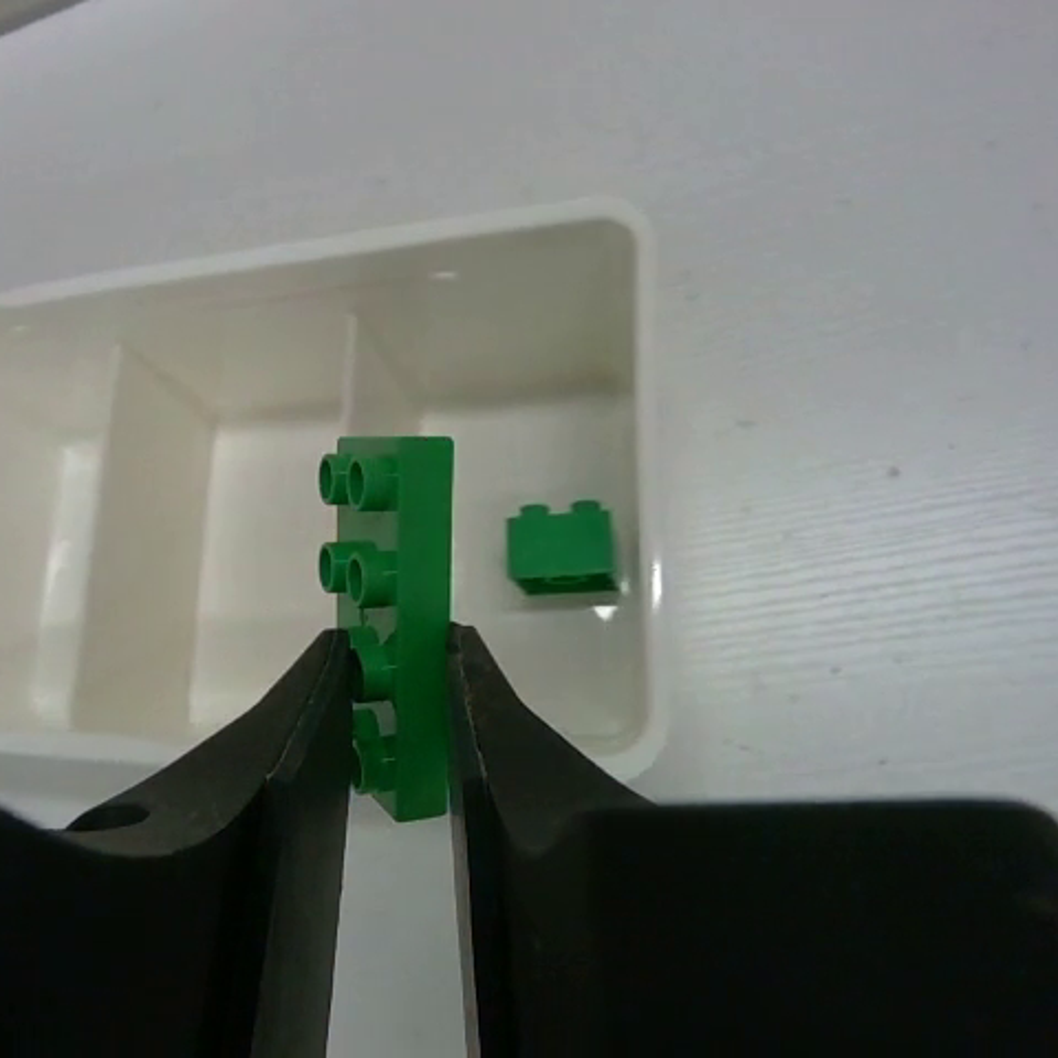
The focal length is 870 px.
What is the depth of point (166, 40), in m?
0.41
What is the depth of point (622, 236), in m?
0.22
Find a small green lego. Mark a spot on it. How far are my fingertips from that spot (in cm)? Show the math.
Where the fingertips would meet: at (401, 648), depth ≈ 14.9 cm
Small green lego: at (556, 552), depth ≈ 26.0 cm
Ahead = object depth - fingertip depth = 26.0 - 14.9 = 11.1 cm
Right of the fingertips ≈ 4.2 cm
Down from the fingertips ≈ -1.4 cm
Total distance = √(ahead² + right² + down²) = √(11.1² + 4.2² + (-1.4)²) = 12.0 cm
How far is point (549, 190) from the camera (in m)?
0.33
